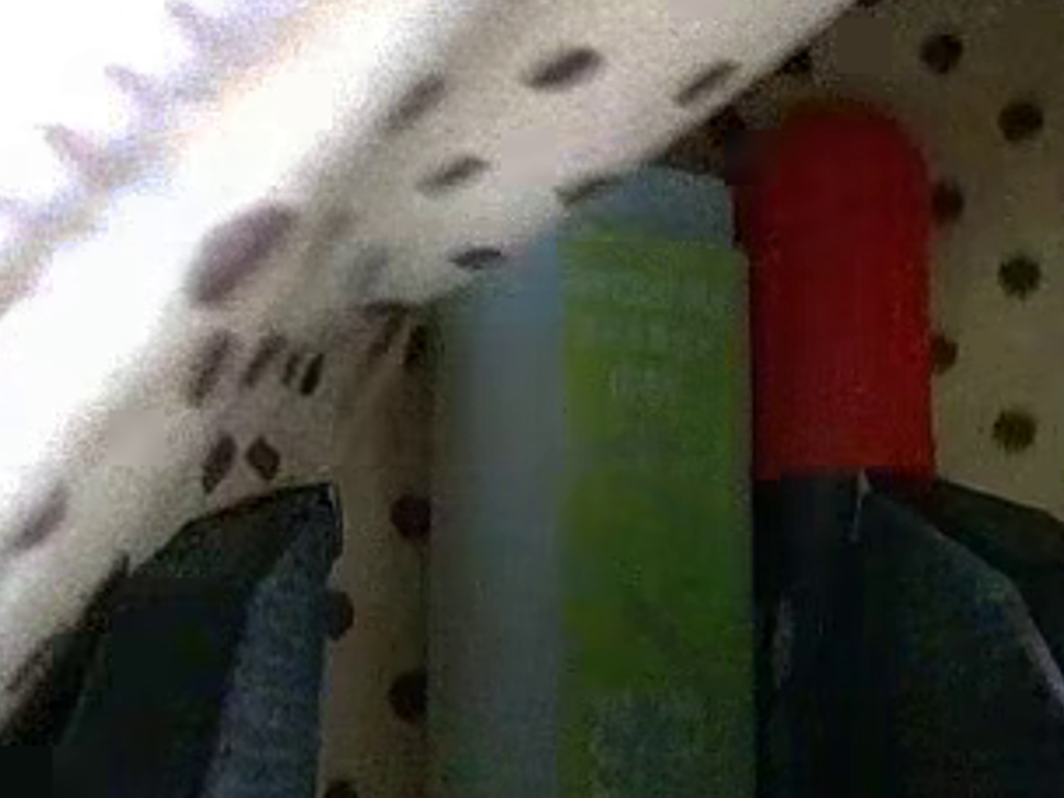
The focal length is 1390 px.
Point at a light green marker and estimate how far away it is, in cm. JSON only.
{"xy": [593, 687], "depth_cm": 10.2}
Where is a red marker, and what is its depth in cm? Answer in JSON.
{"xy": [834, 320], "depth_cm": 11.6}
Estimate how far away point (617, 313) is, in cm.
11.3
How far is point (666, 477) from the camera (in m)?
0.108
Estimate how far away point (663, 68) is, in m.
0.083
